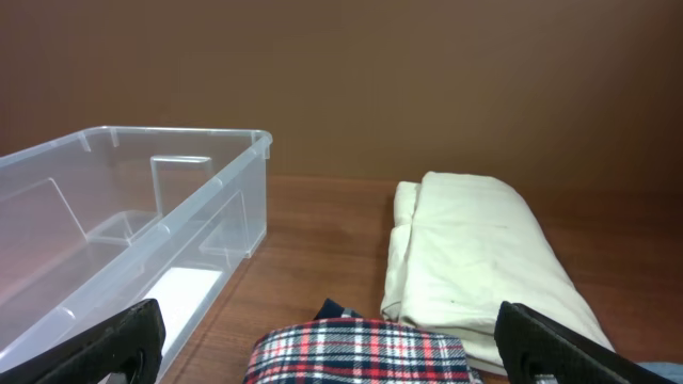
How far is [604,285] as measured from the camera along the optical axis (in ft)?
1.211

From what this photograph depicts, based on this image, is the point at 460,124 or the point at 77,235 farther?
the point at 460,124

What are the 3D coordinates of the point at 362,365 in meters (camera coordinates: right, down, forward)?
(0.016, 0.119, 0.234)

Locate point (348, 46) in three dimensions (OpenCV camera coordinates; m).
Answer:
(0.016, -0.222, 0.530)

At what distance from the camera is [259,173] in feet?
1.340

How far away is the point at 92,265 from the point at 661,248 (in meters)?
0.702

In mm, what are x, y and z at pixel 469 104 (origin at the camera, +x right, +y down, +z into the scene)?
(205, -136, 541)

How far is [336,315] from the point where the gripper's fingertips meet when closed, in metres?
0.192

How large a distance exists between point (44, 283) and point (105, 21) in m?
0.437

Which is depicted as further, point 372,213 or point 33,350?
point 372,213

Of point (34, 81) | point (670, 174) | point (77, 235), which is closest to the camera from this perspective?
point (77, 235)

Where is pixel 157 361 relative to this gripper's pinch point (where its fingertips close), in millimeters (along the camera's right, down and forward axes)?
(-48, 10, -4)

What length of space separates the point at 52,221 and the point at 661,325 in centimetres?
66.3

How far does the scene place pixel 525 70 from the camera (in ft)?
1.660

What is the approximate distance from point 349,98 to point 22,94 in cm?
64.4

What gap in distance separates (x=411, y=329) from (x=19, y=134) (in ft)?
2.887

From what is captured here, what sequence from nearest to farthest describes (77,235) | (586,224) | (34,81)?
1. (77,235)
2. (586,224)
3. (34,81)

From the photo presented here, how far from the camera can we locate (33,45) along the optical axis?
2.029 feet

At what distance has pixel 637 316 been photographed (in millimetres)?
331

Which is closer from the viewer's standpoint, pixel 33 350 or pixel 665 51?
pixel 33 350

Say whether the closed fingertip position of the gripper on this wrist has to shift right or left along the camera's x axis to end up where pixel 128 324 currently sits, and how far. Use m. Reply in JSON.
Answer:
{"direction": "left", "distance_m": 0.047}

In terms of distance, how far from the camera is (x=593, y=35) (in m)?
0.472

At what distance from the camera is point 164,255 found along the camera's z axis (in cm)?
25.2

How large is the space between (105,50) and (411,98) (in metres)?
0.536

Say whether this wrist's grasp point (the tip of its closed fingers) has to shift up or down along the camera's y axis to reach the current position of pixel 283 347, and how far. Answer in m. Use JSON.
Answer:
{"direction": "down", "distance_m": 0.077}

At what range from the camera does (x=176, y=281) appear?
14.99 inches

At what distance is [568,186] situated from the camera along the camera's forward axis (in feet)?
1.887
